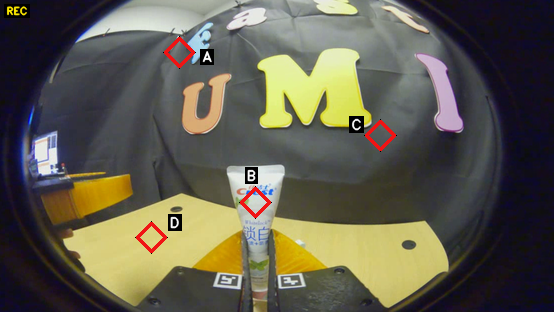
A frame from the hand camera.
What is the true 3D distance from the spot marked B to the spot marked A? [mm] Around 1240 mm.
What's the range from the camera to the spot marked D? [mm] Around 328 mm.
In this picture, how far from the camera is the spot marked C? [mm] Around 385 mm.
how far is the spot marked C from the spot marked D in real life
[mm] Around 777 mm.
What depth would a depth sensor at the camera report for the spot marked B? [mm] Around 105 mm.
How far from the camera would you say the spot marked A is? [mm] Around 730 mm.
